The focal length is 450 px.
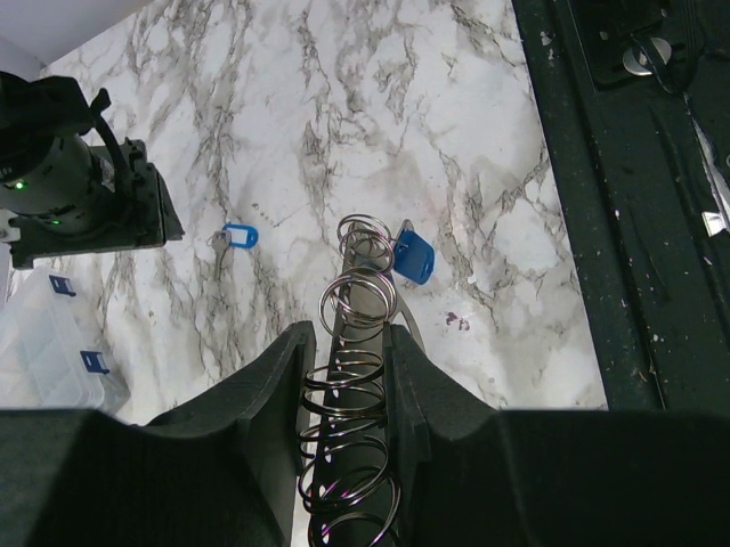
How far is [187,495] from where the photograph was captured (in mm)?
51

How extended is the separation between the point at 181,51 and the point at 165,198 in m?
0.328

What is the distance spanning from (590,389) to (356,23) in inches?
15.79

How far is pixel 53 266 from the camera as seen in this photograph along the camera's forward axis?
578 millimetres

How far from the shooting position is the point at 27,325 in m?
0.496

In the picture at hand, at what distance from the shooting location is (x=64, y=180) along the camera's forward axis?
0.234 meters

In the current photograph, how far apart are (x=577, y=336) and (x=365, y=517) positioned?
23.3cm

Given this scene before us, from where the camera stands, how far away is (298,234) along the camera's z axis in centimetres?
42.0

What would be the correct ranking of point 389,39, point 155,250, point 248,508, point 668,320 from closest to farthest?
point 248,508, point 668,320, point 389,39, point 155,250

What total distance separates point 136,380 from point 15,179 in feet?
1.019

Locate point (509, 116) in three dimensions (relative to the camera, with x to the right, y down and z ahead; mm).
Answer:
(113, -131, 359)

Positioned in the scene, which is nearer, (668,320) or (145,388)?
(668,320)

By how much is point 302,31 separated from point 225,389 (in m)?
0.489

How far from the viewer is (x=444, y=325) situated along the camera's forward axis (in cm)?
34.2

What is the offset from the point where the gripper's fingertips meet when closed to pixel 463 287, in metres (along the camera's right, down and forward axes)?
(0.079, -0.012, 0.193)

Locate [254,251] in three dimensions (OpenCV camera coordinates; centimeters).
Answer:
(-11.1, -2.7, 43.8)

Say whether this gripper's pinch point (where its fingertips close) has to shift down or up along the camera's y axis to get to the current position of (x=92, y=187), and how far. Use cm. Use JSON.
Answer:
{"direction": "up", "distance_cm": 7.3}

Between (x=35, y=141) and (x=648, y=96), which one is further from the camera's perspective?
(x=648, y=96)

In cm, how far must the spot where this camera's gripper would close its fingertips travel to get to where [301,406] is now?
4.0

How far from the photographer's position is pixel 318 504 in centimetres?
12.1

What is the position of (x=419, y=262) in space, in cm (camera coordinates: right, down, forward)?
(2.7, -0.9, 23.8)

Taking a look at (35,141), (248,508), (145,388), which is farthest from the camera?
(145,388)

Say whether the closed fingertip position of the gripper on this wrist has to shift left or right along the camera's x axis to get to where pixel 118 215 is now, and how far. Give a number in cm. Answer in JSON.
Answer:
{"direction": "left", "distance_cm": 16.3}

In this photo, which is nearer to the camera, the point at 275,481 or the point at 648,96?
the point at 275,481

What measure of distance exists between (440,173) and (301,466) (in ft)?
0.992

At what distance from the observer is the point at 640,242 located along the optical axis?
0.299 m

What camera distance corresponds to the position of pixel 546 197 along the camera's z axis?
13.03 inches
